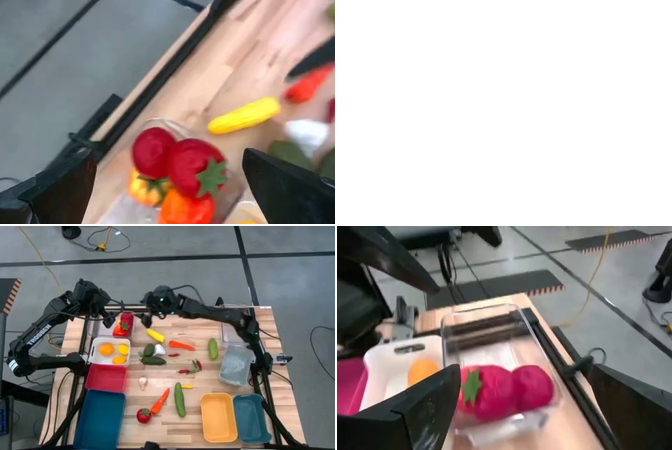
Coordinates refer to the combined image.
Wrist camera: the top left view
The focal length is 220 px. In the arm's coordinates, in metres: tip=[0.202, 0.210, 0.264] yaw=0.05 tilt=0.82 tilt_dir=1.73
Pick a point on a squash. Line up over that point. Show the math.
Squash: at (243, 114)
Where the gripper would land: (175, 200)
Offset right in the picture: about 0.119 m
Offset up in the picture: about 0.140 m
Picture right, in the arm's axes = (cos(yaw), sin(yaw)) = (cos(0.05), sin(0.05)) = (0.999, 0.050)
Picture up, in the arm's axes = (-sin(yaw), cos(yaw)) = (-0.050, 0.999)
Move = offset right * picture right + offset up * picture up = 0.119 * (0.999, 0.050) + 0.140 * (-0.050, 0.999) = (0.112, 0.146) m
Target = tip + move = (0.202, 0.210) + (0.112, 0.146) = (0.314, 0.356) m
Length of the move = sqrt(0.112^2 + 0.146^2) = 0.184 m
Lined up before moving (within 0.02 m)? 0.184 >= 0.02, so no
